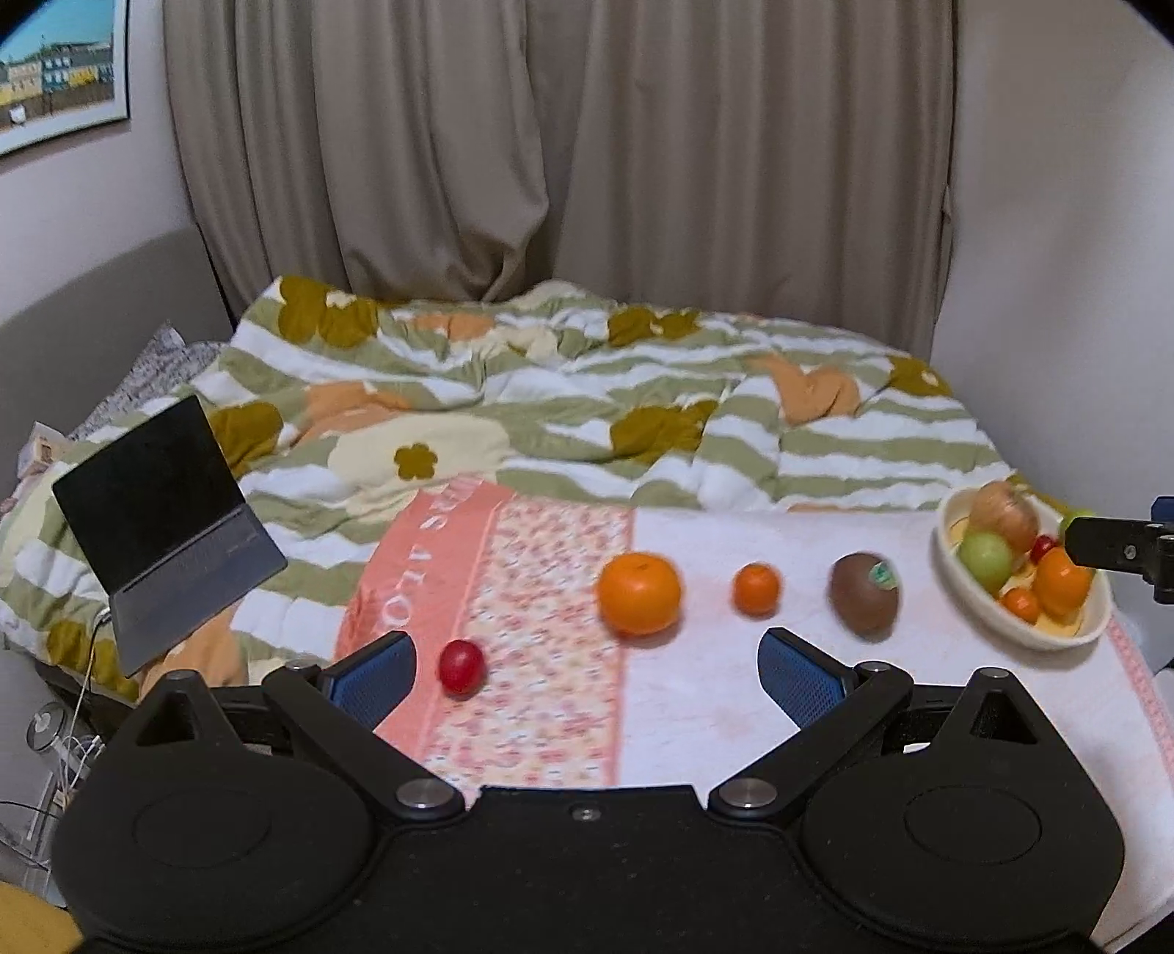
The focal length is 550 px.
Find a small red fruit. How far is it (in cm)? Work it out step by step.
Pixel: (461, 666)
Edges: (436, 670), (487, 670)
Size in pixels = 487 − 436 = 51 px
Actual size ≈ 3.1 cm
Distance from the camera = focal length × actual size ÷ size in pixels = 550 × 3.1 ÷ 51 = 33.4 cm
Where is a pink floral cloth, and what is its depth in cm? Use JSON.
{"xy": [514, 661], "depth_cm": 34.2}
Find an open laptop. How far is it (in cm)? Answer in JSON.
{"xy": [166, 529], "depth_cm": 67.0}
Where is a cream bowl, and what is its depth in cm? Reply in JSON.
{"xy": [1028, 632], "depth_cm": 29.7}
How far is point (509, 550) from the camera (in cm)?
41.9
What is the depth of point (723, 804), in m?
0.060
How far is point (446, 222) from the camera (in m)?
1.244
